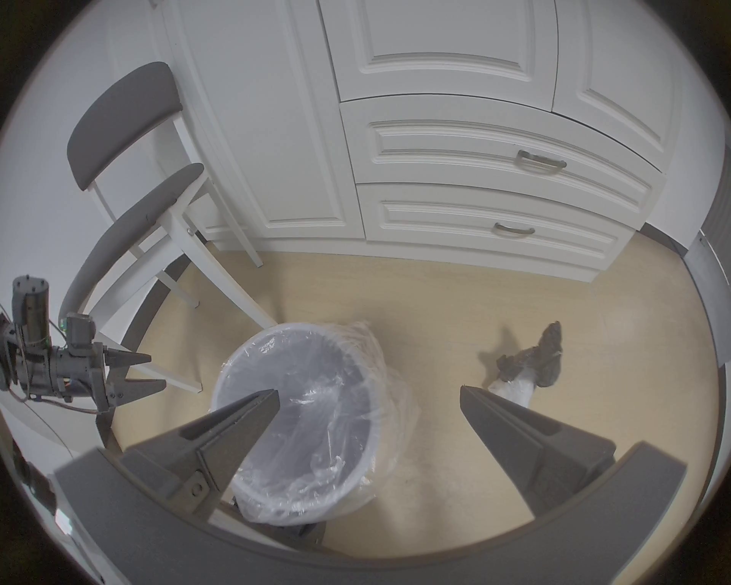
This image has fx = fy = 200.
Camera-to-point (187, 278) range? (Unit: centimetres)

78.5

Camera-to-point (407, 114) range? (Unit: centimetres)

28.1

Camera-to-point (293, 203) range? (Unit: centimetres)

52.4

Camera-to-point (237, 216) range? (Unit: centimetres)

61.1

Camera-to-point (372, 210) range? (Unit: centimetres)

48.9

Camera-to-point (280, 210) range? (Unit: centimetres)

55.8

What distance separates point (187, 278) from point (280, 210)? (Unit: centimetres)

69.9

